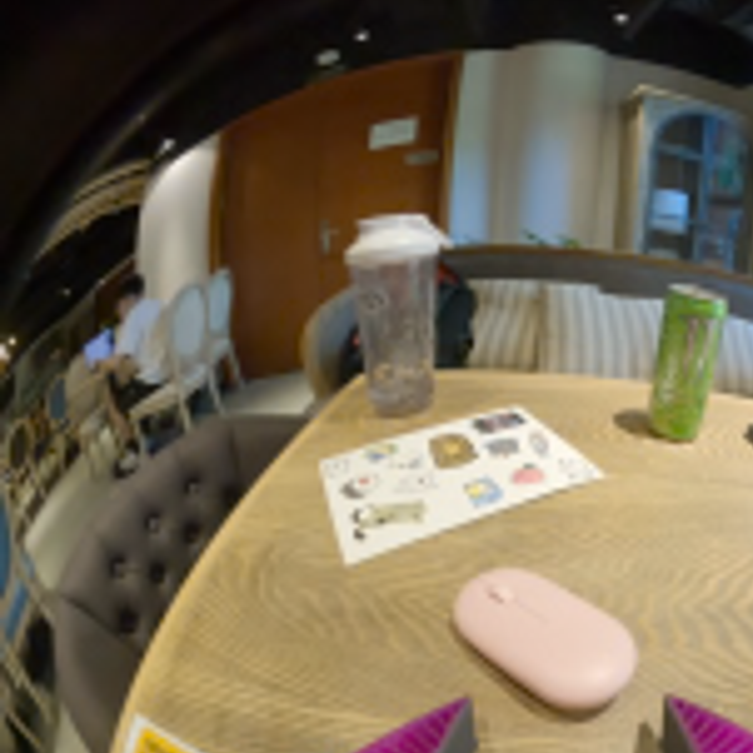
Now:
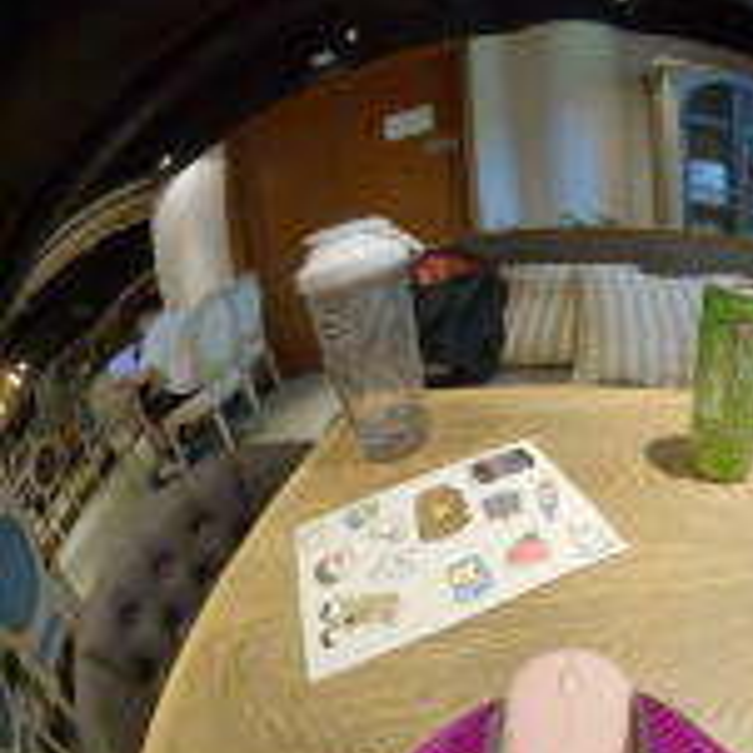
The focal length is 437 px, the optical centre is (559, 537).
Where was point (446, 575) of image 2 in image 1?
[462, 490]
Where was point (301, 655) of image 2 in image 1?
[335, 547]
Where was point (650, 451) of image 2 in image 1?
[617, 418]
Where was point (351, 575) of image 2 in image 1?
[378, 491]
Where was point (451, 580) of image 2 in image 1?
[467, 493]
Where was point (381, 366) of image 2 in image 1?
[405, 337]
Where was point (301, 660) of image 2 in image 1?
[335, 551]
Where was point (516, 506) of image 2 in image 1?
[514, 447]
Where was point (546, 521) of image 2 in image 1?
[539, 458]
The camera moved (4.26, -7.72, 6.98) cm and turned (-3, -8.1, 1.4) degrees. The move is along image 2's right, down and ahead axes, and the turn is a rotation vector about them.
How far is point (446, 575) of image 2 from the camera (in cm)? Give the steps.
Same point in image 1: (462, 490)
Lens distortion: small
Corrected for the turn = (462, 490) rotated by (3, 8.1, -1.4) degrees = (523, 470)
Shift in y = 470 − 575 = -105 px
Pixels from centre = 470 − 537 = -67 px
Depth = (focal length × move down − pixels from centre × move ahead) / shift = (437 × (-7.72) − (-67) × 6.98) / (-105) = (-3373.64 − (-467.66)) / (-105) = -2905.98 / (-105) = 27.7 cm
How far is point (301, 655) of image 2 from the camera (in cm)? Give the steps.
Same point in image 1: (335, 547)
Lens distortion: too large to triangulate
Estimated depth ≈ 22.8 cm
